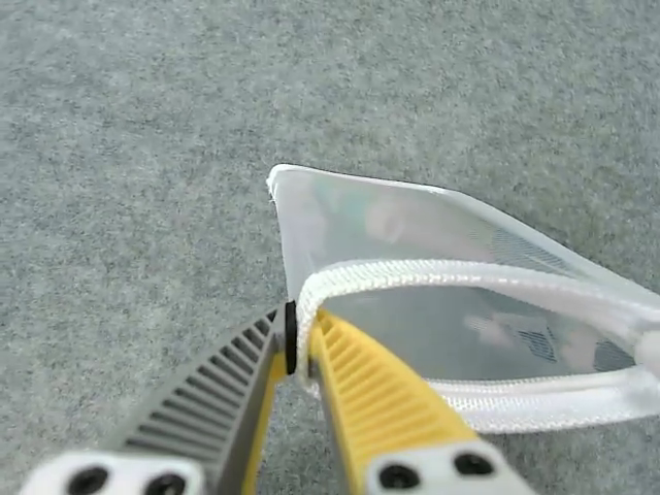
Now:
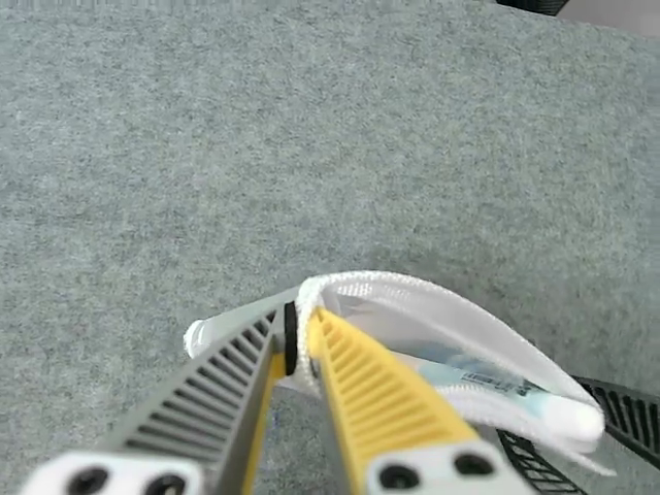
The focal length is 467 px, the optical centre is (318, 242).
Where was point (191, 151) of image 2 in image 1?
[274, 61]
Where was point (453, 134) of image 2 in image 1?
[580, 77]
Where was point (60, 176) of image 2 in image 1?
[131, 75]
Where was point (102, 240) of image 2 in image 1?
[171, 153]
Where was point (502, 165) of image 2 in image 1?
[631, 123]
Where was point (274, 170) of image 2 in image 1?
[365, 96]
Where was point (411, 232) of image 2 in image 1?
[511, 190]
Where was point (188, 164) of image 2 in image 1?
[269, 77]
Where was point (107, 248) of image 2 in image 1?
[176, 162]
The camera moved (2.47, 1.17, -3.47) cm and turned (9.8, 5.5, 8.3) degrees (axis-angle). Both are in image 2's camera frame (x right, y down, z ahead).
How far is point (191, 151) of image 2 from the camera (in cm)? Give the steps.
Same point in image 1: (274, 61)
Lens distortion: small
Without the rotation = (274, 61) rotated by (-9.8, -5.5, -8.3) degrees = (212, 157)
Parallax in x = 212 − 191 = 21 px
Pixels from centre = 212 − 318 = -106 px
Depth = (focal length × move right − pixels from centre × move ahead) ÷ parallax = (467 × 2.47 − (-106) × (-3.47)) ÷ 21 = (1153.49 − 367.82) ÷ 21 = 785.67 ÷ 21 = 37.4 cm
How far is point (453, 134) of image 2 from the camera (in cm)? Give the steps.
Same point in image 1: (580, 77)
Lens distortion: small
Without the rotation = (580, 77) rotated by (-9.8, -5.5, -8.3) degrees = (495, 138)
Parallax in x = 495 − 453 = 42 px
Pixels from centre = 495 − 318 = 177 px
Depth = (focal length × move right − pixels from centre × move ahead) ÷ parallax = (467 × 2.47 − 177 × (-3.47)) ÷ 42 = (1153.49 − (-614.19)) ÷ 42 = 1767.68 ÷ 42 = 42.1 cm
